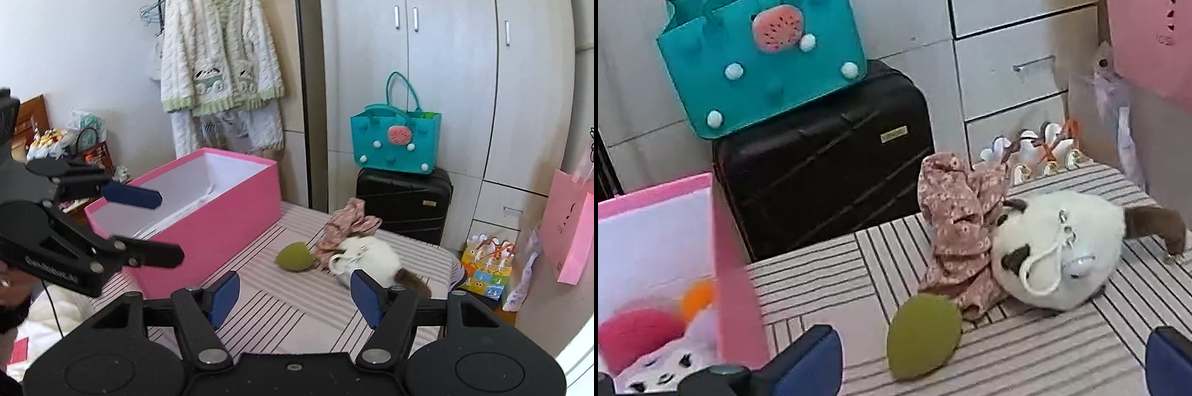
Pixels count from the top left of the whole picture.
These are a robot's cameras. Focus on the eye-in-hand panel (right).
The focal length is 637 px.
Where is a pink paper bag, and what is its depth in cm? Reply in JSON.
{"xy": [1180, 31], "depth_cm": 98.4}
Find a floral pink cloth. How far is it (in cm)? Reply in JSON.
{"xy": [959, 218], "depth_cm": 37.4}
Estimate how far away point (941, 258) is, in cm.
39.6
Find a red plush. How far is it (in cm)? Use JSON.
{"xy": [632, 337], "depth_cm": 35.0}
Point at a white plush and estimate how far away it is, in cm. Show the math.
Location: (1057, 252)
Edge pixels: (1079, 306), (1096, 195)
Span in the image = sqrt((1096 - 1079)^2 + (306 - 195)^2) = 112 px
True span ≈ 7.0 cm
Distance from the camera = focal length * true span / span in the image = 637 * 7.0 / 112 = 39.8 cm
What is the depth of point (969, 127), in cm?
134.9
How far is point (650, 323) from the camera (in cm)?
36.2
